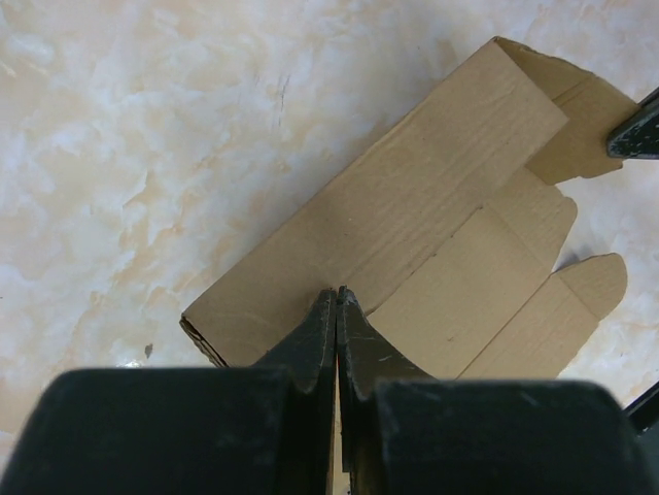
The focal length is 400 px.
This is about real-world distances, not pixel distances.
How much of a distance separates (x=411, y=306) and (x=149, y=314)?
0.163 meters

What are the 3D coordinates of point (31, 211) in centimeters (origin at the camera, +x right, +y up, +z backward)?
(-18.0, 2.1, -23.6)

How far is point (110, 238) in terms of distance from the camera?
24.2cm

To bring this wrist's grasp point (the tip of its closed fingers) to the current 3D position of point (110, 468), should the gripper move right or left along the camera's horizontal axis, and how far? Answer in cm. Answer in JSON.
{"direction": "left", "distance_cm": 1.8}

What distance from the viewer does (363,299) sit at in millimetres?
157

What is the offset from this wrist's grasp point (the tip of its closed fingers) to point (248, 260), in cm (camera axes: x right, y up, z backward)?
(-3.3, 1.5, -0.3)

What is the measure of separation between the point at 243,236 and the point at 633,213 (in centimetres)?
27.3

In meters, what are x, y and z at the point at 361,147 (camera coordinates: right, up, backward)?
(0.018, 0.065, -0.261)

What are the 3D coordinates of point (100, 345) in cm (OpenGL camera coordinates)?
(-14.1, -5.9, -24.0)

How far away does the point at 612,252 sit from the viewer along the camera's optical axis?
0.282m

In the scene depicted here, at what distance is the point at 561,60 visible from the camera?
184mm

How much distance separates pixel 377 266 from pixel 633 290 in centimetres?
23.3

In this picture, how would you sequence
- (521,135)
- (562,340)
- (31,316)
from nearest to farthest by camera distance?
(521,135), (31,316), (562,340)

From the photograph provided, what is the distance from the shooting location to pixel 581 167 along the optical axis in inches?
9.29

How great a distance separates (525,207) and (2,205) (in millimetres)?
328

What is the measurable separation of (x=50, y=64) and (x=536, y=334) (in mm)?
352

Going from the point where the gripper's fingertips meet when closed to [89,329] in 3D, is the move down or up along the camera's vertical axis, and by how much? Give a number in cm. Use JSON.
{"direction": "down", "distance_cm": 3.0}

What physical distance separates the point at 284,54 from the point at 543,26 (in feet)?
0.595

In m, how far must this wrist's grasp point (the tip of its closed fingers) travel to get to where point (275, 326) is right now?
0.026

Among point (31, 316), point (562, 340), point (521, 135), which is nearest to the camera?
point (521, 135)

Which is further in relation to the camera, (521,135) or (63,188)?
(63,188)

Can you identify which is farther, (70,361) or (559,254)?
(559,254)

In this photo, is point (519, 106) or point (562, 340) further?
point (562, 340)

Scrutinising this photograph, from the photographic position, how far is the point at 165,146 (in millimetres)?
246

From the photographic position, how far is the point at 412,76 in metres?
0.266

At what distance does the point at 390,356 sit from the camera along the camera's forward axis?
0.086 meters

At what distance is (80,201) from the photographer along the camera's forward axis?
9.44 inches
